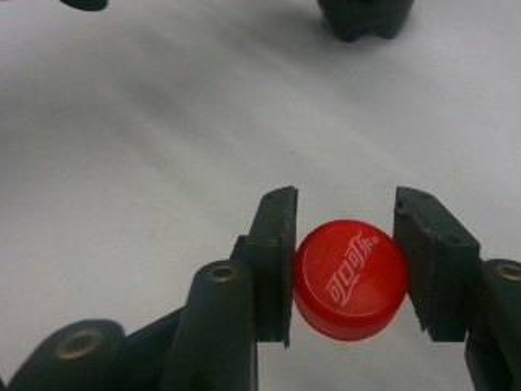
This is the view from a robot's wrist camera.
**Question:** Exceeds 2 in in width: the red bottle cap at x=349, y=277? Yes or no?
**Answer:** No

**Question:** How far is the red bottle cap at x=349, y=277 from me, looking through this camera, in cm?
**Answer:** 8.3 cm

